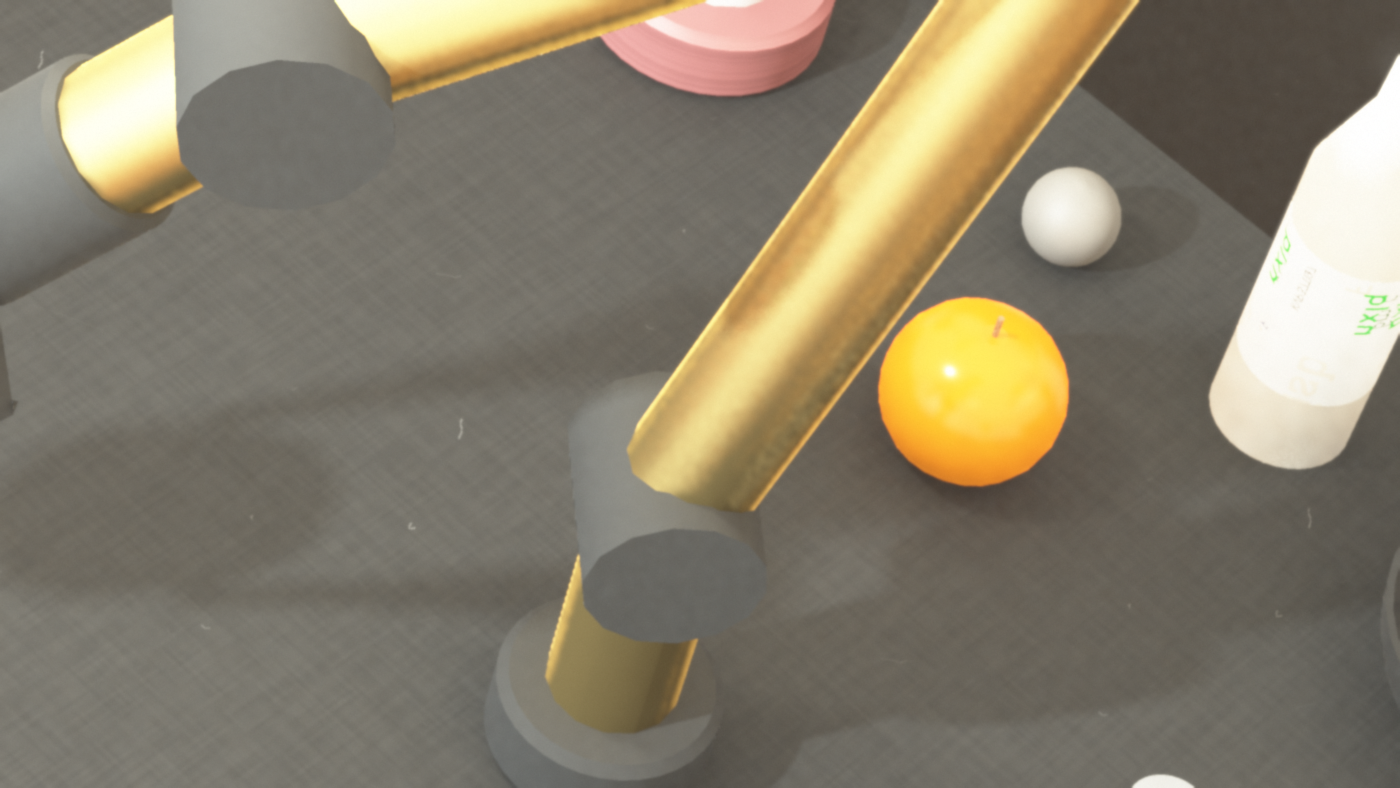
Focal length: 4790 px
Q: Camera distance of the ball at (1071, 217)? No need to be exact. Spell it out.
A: six feet
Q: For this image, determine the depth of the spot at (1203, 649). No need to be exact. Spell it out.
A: six feet
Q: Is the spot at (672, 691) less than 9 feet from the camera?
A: yes
